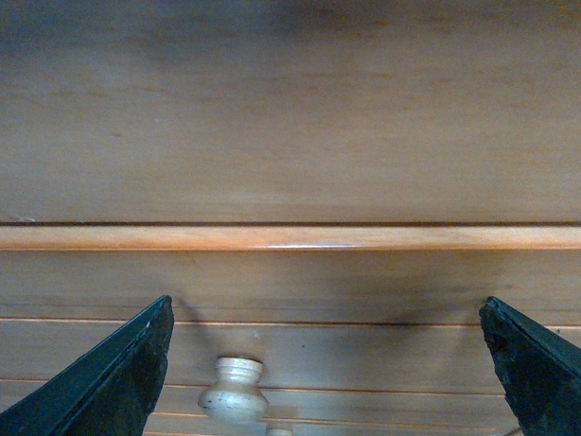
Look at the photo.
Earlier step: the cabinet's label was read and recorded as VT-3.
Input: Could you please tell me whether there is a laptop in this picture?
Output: No, there isn't.
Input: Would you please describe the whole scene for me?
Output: The camera is very close to a smooth, brownish-grey piece of wooden furniture that looks like a set of drawers, with a lighter rounded strip running across it. A rounded knob sticks out lower down, with part of another just below it. Two dark gripper fingers reach in from the lower left and lower right corners.
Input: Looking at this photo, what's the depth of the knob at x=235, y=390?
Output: roughly 12.4cm
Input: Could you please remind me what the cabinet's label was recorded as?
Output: The cabinet's label was recorded as VT-3.
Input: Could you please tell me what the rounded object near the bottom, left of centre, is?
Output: A knob on the furniture.
